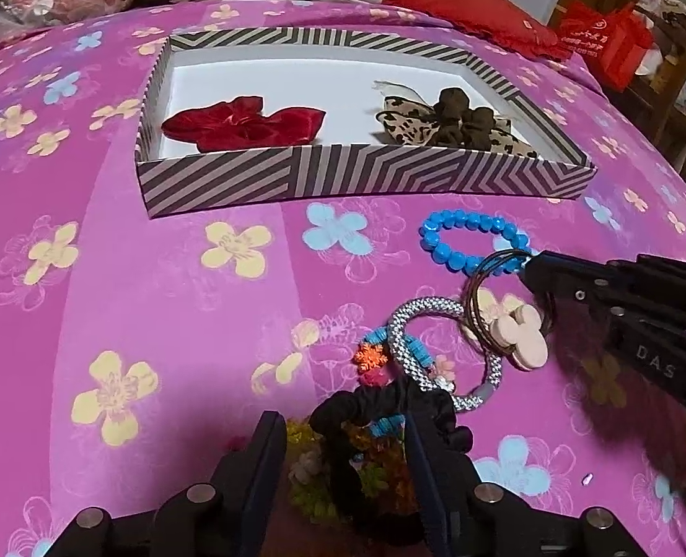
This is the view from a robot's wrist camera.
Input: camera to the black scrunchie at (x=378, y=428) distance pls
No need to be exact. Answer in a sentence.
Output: From where the picture was taken, the black scrunchie at (x=378, y=428) is about 13 centimetres away.
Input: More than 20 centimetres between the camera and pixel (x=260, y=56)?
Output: yes
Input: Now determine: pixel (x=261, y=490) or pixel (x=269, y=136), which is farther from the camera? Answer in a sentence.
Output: For pixel (x=261, y=490) versus pixel (x=269, y=136), the deeper object is pixel (x=269, y=136).
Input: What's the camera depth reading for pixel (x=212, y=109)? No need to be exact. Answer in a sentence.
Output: From the lens, pixel (x=212, y=109) is about 23 centimetres away.
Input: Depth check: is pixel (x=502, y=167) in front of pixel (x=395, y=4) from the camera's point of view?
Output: yes
